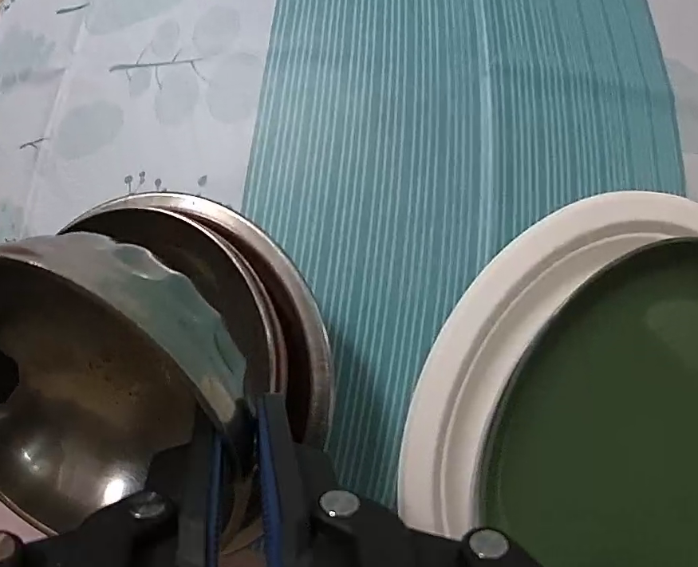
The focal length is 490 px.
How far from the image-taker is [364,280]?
22.1cm

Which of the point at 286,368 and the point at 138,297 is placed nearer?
the point at 138,297

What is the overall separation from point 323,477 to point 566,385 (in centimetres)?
12.6

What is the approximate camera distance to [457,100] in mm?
229

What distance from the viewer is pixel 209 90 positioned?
24.5 centimetres

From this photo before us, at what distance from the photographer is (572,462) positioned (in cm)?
17.6

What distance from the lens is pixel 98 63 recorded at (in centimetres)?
25.8

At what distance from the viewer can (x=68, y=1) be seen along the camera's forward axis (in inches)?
10.71

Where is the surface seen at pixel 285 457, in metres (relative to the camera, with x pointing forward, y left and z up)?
(0.094, 0.012, -0.035)

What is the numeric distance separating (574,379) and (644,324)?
1.50 inches

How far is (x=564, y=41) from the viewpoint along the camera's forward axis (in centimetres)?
22.8

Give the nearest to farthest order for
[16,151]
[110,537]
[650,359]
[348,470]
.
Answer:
1. [110,537]
2. [650,359]
3. [348,470]
4. [16,151]

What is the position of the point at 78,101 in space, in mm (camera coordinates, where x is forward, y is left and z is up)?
(255, 163, 116)

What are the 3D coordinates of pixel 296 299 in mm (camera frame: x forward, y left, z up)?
(168, 18, -6)

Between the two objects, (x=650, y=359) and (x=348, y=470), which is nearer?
(x=650, y=359)

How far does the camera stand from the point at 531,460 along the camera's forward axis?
6.97 inches

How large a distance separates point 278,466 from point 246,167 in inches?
6.92

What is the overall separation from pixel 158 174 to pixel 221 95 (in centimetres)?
5.5

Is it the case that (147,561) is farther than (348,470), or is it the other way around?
(348,470)

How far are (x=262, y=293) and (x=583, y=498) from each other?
15.6cm

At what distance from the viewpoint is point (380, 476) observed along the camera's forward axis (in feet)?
0.681

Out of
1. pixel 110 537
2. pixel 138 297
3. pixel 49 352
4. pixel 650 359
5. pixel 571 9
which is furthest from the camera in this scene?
pixel 571 9

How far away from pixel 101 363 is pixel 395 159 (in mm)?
158
